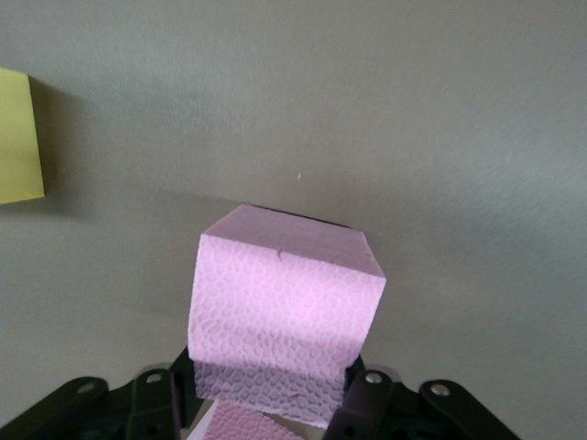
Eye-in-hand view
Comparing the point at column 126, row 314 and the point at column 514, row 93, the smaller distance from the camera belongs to the point at column 514, row 93.
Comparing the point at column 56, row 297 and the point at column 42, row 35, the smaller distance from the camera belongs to the point at column 42, row 35.
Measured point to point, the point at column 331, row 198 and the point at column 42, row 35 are 16.3 centimeters apart.
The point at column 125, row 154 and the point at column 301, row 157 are 9.1 centimeters apart.
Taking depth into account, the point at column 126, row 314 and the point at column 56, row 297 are 4.2 centimeters apart.
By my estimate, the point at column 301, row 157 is 17.6 centimeters from the camera.
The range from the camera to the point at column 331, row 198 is 17.9 centimeters.
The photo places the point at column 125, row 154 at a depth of 18.2 centimeters.
